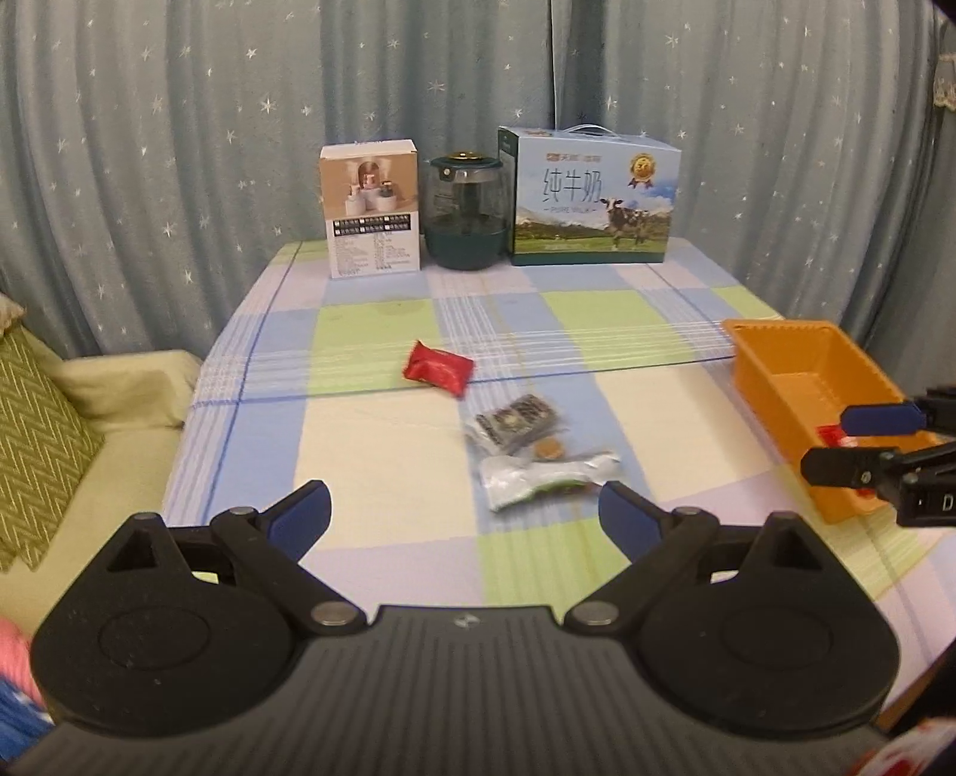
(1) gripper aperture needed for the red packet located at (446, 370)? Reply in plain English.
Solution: Edge to edge, the red packet located at (446, 370) spans 3.5 centimetres.
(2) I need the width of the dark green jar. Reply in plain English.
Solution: For the dark green jar, the width is 11.7 centimetres.
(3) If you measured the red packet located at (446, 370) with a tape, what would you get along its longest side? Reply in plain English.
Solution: The estimate for the length of the red packet located at (446, 370) is 6.2 centimetres.
